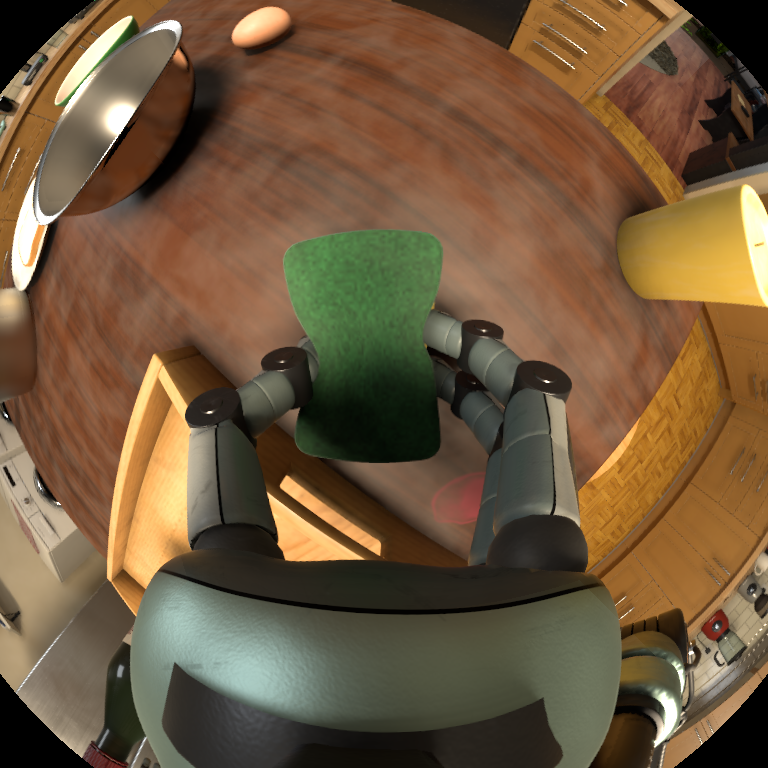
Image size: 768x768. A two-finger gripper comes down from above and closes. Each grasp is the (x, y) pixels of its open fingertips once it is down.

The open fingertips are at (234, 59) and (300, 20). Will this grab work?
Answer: Yes

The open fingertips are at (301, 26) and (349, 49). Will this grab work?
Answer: No

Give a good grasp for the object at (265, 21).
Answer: [[239, 58], [296, 20]]

